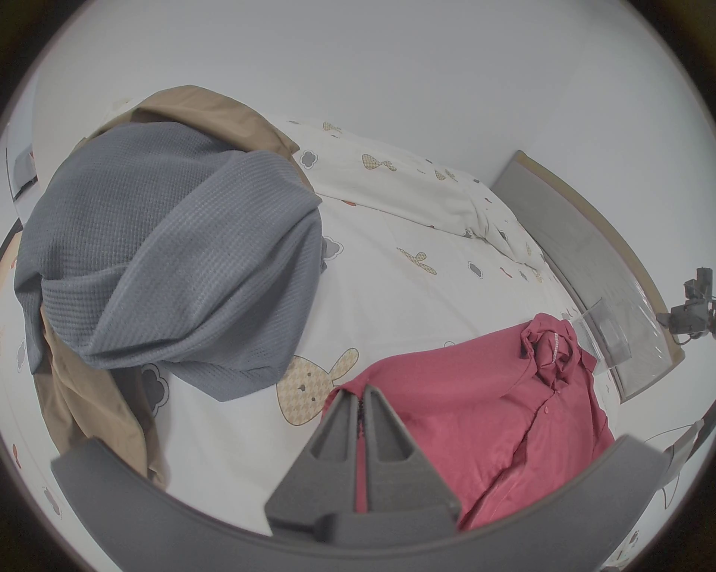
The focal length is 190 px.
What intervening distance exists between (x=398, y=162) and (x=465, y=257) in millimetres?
297

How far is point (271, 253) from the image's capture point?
0.114m

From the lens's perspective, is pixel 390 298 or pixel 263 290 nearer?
pixel 263 290

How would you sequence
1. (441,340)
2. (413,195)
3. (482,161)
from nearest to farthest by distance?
(441,340)
(413,195)
(482,161)

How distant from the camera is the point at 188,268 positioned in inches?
3.10

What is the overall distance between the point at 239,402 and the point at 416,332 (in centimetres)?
19.9

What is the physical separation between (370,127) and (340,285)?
0.788m

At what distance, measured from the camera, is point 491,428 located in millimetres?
157

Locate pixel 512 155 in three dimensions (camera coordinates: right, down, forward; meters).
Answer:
(1.010, -0.858, 0.888)

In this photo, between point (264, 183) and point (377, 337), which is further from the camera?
point (377, 337)

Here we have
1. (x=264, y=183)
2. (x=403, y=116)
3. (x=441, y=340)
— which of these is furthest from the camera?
(x=403, y=116)

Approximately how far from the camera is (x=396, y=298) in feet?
0.827

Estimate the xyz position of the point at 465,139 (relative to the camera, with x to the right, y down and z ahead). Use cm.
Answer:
(56.1, -76.8, 77.3)

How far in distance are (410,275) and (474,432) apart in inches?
8.84

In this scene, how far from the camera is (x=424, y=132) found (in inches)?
28.23

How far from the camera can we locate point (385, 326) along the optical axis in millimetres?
219

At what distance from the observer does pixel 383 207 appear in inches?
16.38

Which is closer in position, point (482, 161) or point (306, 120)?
point (306, 120)

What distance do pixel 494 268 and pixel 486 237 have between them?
0.128 m

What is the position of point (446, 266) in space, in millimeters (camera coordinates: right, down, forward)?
(170, -39, 353)

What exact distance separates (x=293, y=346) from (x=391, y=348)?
108 mm

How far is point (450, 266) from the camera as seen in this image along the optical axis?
0.360 metres

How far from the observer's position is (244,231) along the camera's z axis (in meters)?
0.099
